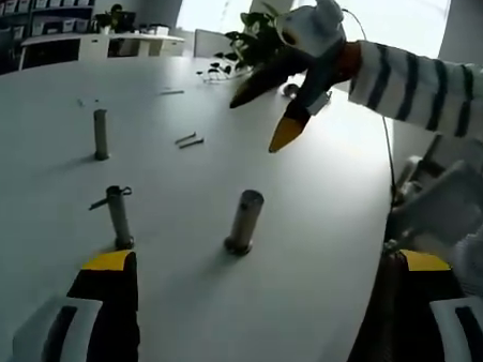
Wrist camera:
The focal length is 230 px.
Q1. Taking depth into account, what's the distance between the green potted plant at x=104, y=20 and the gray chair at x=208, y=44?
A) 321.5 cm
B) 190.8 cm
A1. B)

